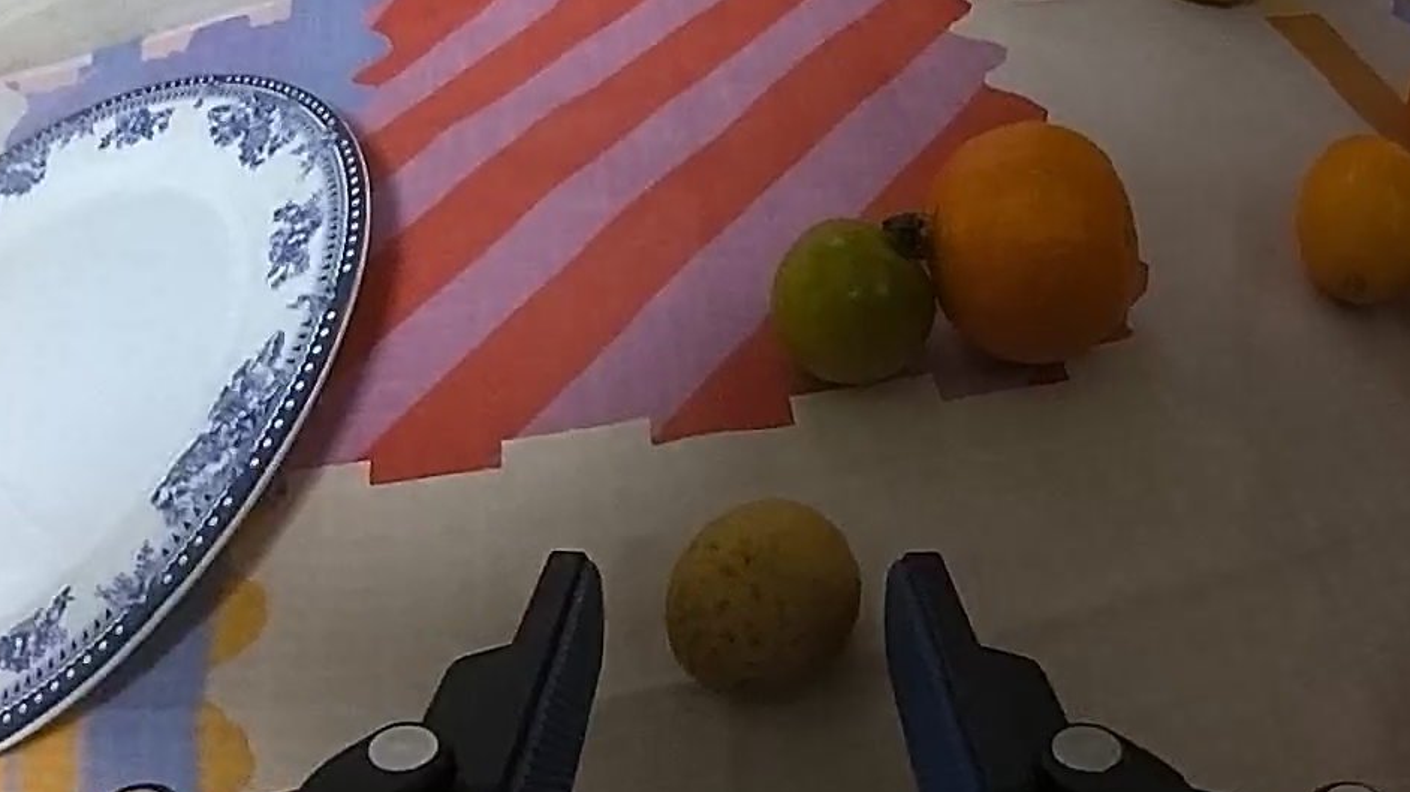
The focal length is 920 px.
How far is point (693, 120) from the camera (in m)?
0.218
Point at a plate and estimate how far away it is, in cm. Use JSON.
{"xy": [50, 403], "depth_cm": 17.1}
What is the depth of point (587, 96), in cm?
22.9
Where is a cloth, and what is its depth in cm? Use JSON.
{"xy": [1296, 539], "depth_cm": 13.3}
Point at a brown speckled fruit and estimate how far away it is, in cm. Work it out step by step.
Location: (765, 586)
Edge pixels: (666, 595), (859, 595)
Size in the image = 859 - 666 = 193 px
True size ≈ 2.6 cm
Distance from the camera = focal length × true size / size in the image = 920 × 2.6 / 193 = 12.4 cm
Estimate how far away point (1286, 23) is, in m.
0.239
